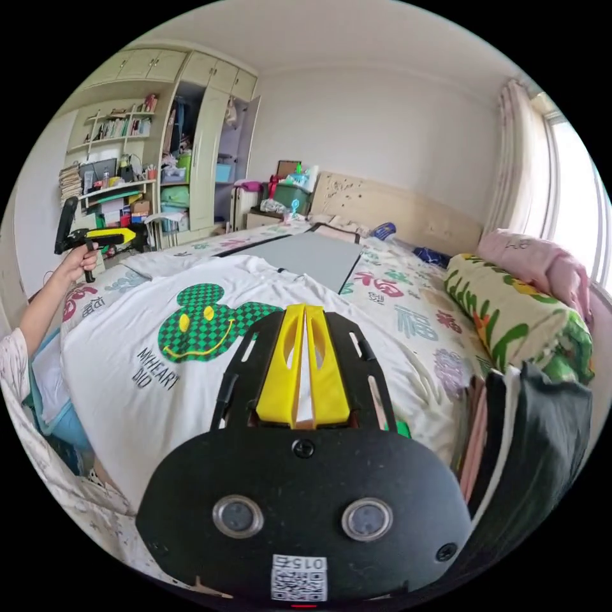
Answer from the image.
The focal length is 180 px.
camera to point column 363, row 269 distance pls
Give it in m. 1.021 meters
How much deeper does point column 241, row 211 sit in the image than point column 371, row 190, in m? 0.426 meters
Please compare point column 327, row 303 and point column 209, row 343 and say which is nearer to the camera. Point column 209, row 343
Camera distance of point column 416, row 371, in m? 0.431 meters
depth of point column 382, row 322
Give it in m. 0.601 meters
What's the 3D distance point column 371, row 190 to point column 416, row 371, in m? 2.643 meters
